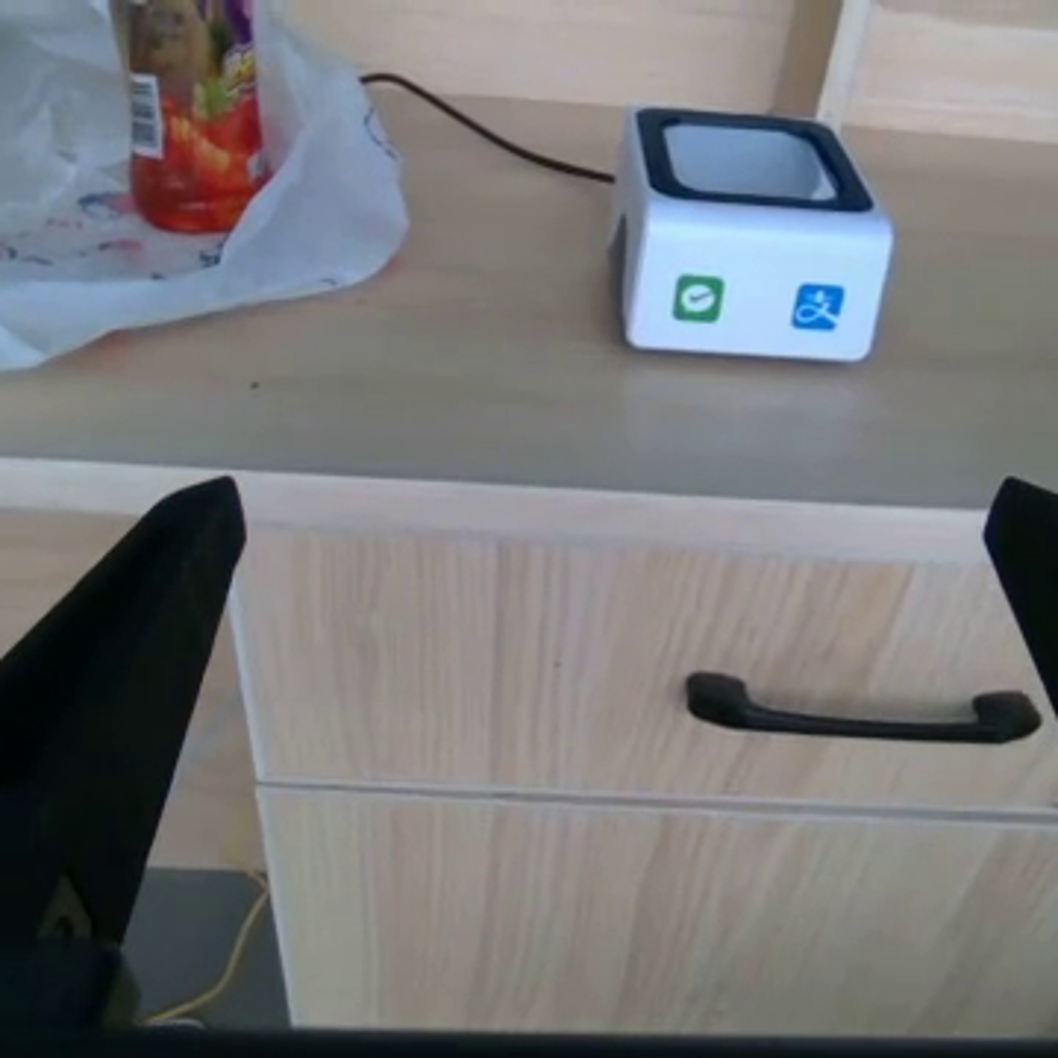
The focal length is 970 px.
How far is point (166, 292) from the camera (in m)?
0.337
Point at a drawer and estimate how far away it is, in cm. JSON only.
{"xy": [471, 662], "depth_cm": 35.3}
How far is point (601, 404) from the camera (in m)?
0.350
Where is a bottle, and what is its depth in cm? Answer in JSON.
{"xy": [195, 166], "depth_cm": 43.0}
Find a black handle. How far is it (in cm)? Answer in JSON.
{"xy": [1006, 721], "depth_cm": 36.1}
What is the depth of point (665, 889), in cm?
44.0
